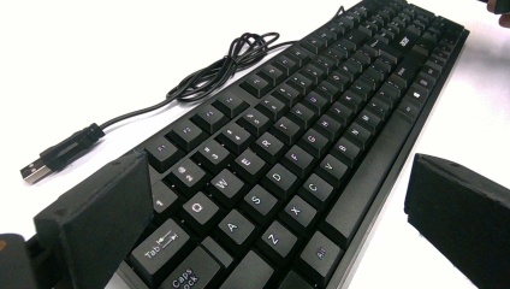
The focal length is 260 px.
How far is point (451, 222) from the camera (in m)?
0.063
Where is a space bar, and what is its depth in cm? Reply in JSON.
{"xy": [341, 224], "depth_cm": 13.4}
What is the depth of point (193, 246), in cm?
11.9
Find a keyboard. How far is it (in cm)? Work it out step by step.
Location: (277, 163)
Edges: (197, 107), (383, 199)
Apparent span = √((383 − 197)² + (199 − 107)²) = 208 px
Actual span ≈ 12.6 cm
Distance = focal length × actual span / apparent span = 260 × 12.6 / 208 = 15.8 cm
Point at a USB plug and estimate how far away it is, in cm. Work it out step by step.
Location: (59, 155)
Edges: (56, 144), (69, 163)
Apparent span = √((69 − 56)² + (163 − 144)²) = 23 px
Actual span ≈ 1.3 cm
Distance = focal length × actual span / apparent span = 260 × 1.3 / 23 = 14.7 cm
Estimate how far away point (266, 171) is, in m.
0.150
